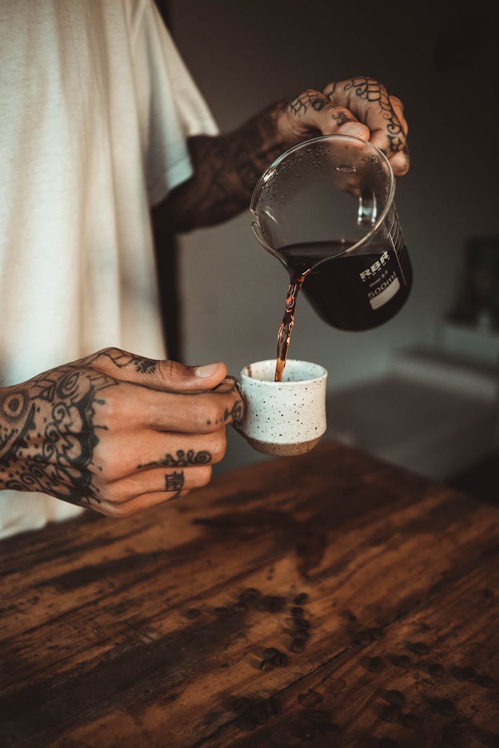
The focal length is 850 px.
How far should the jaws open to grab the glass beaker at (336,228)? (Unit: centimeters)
About 8.6 centimeters

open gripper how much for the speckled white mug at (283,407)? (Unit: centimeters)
About 5.9 centimeters

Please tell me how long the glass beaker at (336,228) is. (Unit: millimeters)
About 129 millimeters

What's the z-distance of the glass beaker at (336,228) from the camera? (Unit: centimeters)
About 59.4 centimeters

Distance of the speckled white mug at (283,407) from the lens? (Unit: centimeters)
About 51.3 centimeters

